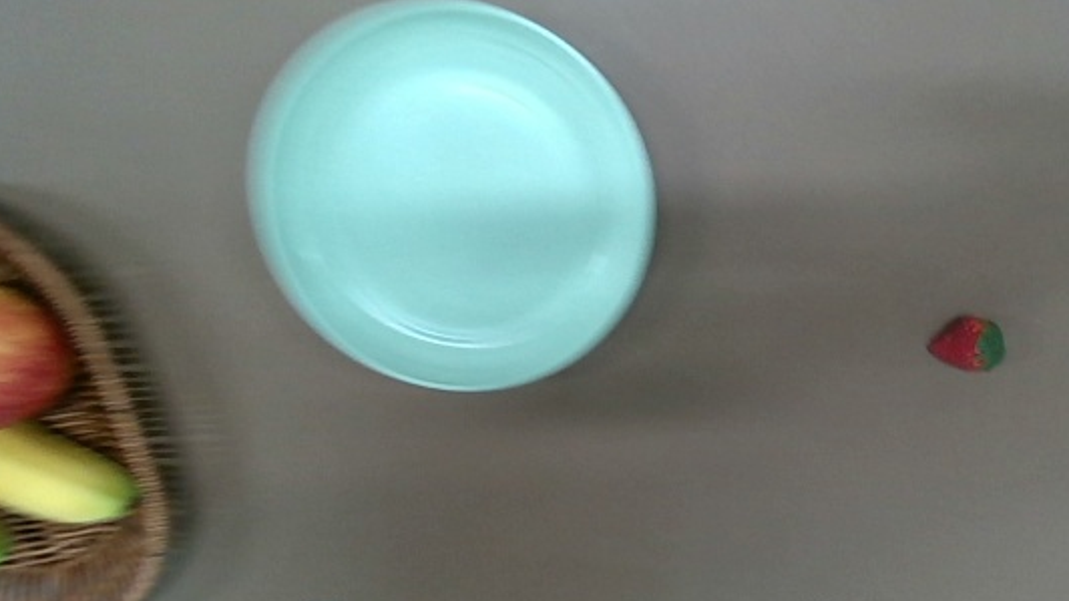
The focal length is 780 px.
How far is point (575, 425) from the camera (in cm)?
45.8
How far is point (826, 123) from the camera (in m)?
0.407
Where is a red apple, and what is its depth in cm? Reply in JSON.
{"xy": [13, 358], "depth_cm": 38.0}
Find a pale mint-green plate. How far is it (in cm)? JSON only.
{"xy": [451, 187], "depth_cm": 41.0}
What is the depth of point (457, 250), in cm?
41.9
